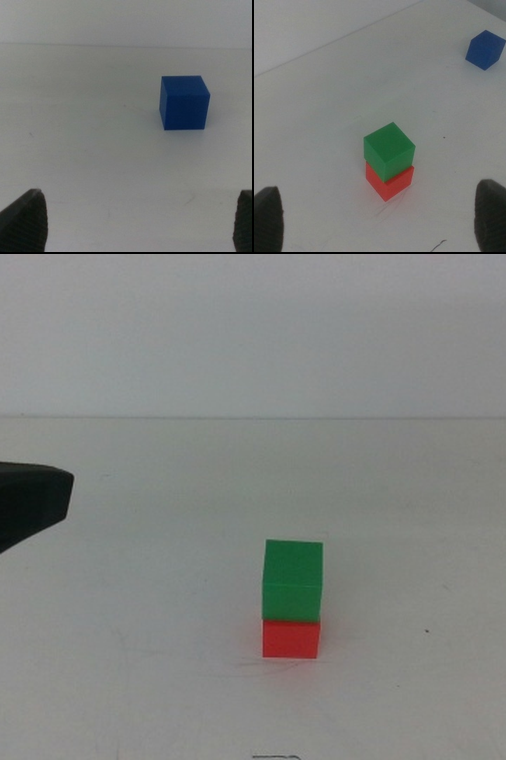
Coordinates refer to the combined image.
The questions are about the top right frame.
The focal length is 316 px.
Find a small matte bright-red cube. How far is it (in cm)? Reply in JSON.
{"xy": [389, 183], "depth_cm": 43.8}
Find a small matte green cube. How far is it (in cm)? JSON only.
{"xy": [389, 148], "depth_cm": 40.5}
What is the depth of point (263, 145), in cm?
55.2
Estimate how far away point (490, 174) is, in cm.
50.3
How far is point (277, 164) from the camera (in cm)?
52.7
